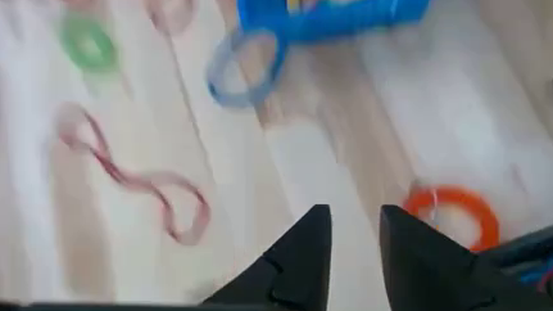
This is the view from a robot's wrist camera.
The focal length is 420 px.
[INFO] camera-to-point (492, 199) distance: 0.222 meters
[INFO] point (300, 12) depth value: 0.221 meters
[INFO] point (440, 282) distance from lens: 0.064 meters
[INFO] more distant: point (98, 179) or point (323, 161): point (98, 179)
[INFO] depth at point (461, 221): 0.226 meters
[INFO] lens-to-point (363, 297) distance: 0.238 meters
